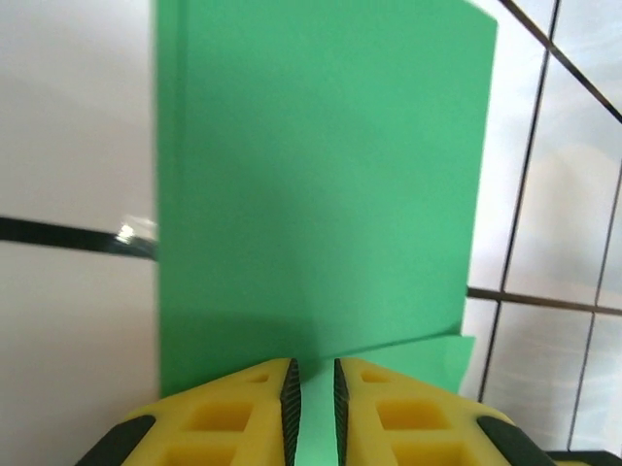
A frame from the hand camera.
[INFO] gripper move toward the green sheet near (321, 121): Right by 0.1 inches; up by 2.2 inches; forward by 1.0 inches.
[INFO] fingertip-to-green paper near (437, 361) distance: 2.2 inches.
